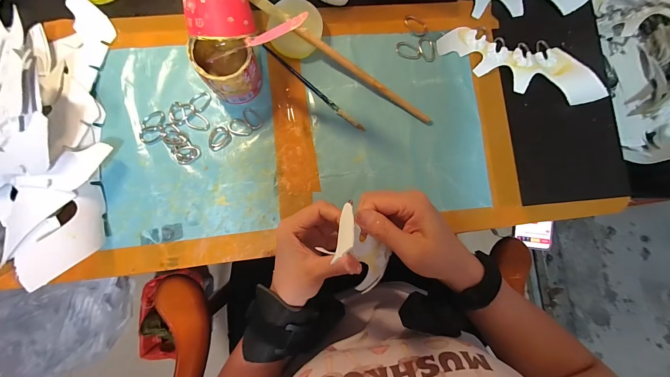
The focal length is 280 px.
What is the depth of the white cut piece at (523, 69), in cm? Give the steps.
Edge pixels: (435, 46), (604, 85)
Physical span parallel to the image plane ≈ 23.8 cm
Apparent span = sqrt((604 - 435)^2 + (85 - 46)^2) = 173 px
Distance = focal length * physical span / apparent span = 280 * 23.8 / 173 = 38.5 cm
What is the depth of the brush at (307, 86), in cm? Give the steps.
Edge pixels: (262, 46), (362, 130)
Physical span parallel to the image plane ≈ 16.9 cm
Apparent span = sqrt((362 - 262)^2 + (130 - 46)^2) = 131 px
Distance = focal length * physical span / apparent span = 280 * 16.9 / 131 = 36.1 cm
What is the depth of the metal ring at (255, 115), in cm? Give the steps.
Edge pixels: (244, 109), (258, 128)
Physical span parallel to the image plane ≈ 3.1 cm
Apparent span = sqrt((258 - 244)^2 + (128 - 109)^2) = 24 px
Distance = focal length * physical span / apparent span = 280 * 3.1 / 24 = 36.2 cm
